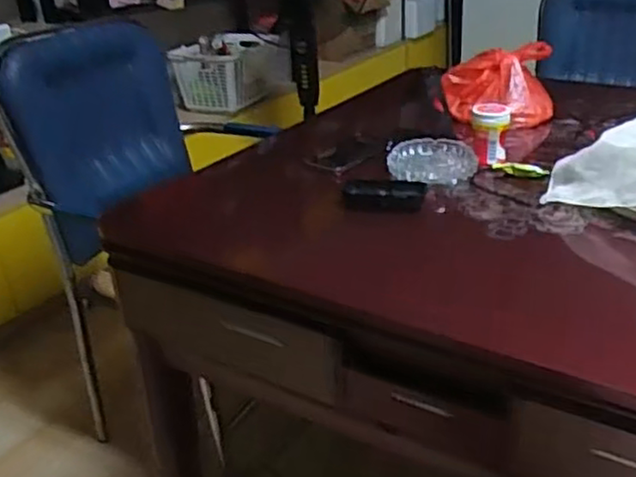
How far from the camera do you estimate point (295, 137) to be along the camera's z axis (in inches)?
97.26

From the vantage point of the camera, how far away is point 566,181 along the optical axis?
2.871 feet

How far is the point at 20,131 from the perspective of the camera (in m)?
1.282

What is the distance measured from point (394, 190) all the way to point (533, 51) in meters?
0.512

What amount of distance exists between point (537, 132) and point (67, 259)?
908 mm

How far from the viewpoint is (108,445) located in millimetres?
1556

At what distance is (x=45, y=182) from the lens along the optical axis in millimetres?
1324

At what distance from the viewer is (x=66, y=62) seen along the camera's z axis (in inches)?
51.82

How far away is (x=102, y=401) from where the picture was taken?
1526 mm

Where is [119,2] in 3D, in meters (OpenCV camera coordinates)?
(-0.621, -0.740, 2.146)

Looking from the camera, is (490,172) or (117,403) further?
(117,403)

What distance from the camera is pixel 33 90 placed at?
1.281 m

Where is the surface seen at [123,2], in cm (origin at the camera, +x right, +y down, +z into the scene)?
(-61.3, -74.5, 215.7)

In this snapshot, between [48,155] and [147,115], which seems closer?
[48,155]

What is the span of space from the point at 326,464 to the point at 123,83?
871mm

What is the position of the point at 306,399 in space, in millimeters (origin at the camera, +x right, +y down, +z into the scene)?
(-13, 188, 786)

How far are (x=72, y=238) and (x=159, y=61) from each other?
0.440 meters

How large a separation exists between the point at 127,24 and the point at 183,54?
108.8 cm

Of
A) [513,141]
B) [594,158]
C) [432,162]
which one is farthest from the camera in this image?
[513,141]

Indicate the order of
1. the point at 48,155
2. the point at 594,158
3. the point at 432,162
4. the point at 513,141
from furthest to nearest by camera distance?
1. the point at 48,155
2. the point at 513,141
3. the point at 432,162
4. the point at 594,158

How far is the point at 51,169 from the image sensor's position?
133.7cm

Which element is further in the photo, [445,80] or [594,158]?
[445,80]

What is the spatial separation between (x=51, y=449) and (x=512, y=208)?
119.1cm
